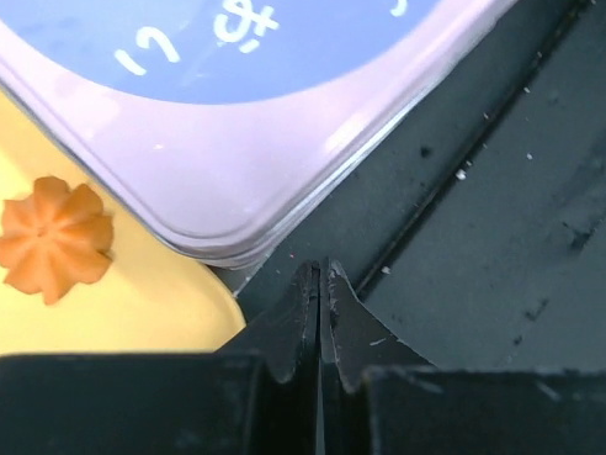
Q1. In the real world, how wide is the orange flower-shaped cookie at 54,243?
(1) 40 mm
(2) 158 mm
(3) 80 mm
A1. 1

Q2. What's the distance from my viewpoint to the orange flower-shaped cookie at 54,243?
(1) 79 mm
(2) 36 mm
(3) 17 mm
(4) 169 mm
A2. 4

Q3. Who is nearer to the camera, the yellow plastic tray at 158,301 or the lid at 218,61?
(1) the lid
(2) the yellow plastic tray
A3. 1

